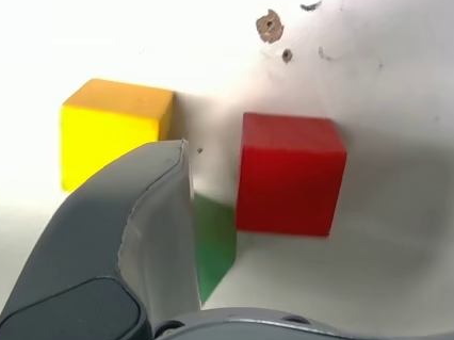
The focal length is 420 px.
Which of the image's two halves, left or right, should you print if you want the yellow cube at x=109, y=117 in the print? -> left
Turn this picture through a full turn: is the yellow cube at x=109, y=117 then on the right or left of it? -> left
